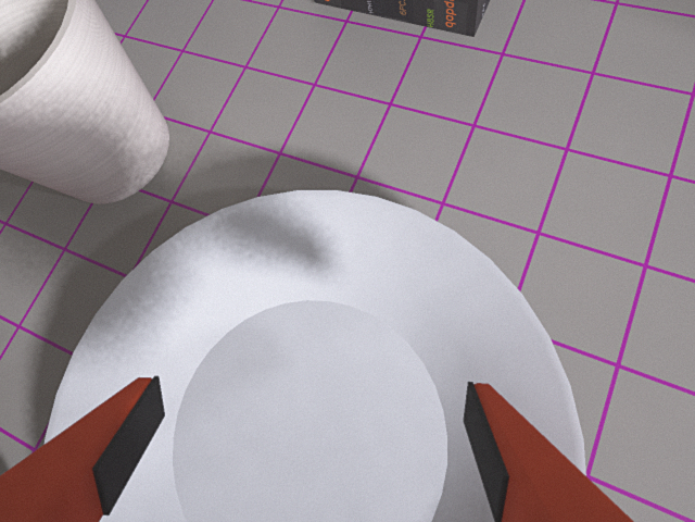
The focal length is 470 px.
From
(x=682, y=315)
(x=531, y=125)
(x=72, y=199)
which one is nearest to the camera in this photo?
(x=682, y=315)

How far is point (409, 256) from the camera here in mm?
178

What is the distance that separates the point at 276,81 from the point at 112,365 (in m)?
0.152

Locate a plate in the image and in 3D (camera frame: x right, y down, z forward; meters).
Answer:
(316,365), at (-0.012, 0.041, 0.184)

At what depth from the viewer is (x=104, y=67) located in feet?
0.576

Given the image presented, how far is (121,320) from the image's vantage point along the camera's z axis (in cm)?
18.7

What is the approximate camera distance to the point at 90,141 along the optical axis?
0.607 feet

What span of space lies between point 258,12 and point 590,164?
0.184m

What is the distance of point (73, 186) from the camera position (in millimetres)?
205

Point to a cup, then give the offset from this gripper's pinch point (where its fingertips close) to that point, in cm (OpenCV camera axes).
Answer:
(74, 103), offset (-8.8, -9.3, 4.0)

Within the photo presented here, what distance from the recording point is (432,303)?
17.6 centimetres

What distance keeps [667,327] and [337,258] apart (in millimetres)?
124

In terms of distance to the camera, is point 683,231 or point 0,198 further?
point 0,198

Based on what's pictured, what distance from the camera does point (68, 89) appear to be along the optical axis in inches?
6.42

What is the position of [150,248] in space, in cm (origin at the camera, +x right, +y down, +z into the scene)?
(-9.1, -0.6, 21.8)

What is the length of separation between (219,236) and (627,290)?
0.159 m

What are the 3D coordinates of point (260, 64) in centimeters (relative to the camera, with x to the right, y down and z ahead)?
(-4.5, -10.0, 24.1)

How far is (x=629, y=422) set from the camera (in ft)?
0.536

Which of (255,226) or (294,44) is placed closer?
(255,226)
